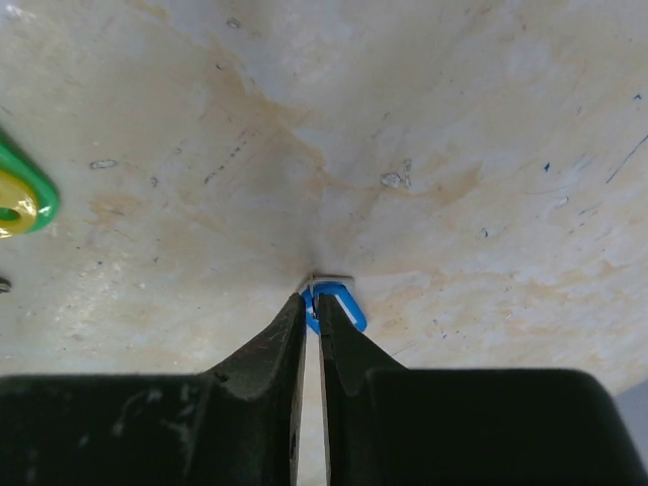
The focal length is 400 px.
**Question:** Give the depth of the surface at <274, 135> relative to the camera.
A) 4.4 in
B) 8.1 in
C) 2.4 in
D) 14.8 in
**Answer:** A

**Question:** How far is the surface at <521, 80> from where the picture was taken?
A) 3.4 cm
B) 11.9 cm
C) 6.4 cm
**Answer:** B

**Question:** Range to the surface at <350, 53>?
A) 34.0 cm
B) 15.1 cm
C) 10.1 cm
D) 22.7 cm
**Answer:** C

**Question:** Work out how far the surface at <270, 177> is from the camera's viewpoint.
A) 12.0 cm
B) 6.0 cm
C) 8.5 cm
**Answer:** A

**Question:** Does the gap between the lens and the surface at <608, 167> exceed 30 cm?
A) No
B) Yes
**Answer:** A

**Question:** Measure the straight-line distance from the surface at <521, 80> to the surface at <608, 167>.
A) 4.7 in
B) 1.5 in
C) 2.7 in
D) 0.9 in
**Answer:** C

